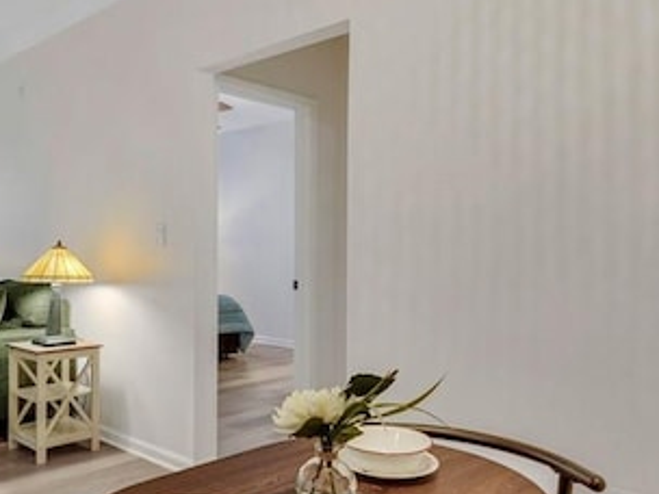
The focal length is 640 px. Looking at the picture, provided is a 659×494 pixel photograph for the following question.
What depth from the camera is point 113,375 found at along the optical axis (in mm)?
3676

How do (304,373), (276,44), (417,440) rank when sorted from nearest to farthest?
(417,440) < (276,44) < (304,373)

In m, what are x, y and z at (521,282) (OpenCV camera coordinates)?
(0.58, 0.11, 2.12)

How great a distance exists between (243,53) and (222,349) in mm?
3890

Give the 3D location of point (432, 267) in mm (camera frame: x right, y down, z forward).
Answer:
(343, 73, 2314)

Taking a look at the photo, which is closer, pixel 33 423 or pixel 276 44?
pixel 276 44

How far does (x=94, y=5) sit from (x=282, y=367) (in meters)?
3.67

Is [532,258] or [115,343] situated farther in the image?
[115,343]

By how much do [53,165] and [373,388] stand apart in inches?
143

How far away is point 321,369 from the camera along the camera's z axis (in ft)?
13.4

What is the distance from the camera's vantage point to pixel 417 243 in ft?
7.71

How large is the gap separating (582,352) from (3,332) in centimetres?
321

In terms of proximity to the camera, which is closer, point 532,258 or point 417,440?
point 417,440

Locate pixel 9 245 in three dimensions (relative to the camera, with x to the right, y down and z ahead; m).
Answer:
(-2.42, -0.01, 4.56)

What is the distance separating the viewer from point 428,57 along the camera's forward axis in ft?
7.64

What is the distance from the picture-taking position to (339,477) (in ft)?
3.59

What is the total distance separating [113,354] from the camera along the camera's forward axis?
368 centimetres

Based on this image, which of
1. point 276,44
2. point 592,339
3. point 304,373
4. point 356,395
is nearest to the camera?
point 356,395

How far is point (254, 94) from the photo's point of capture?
3.69m

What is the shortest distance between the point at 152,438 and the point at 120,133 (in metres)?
1.74

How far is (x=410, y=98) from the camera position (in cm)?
237

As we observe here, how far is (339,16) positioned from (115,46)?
5.49 ft

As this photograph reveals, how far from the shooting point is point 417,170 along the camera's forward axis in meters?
2.35
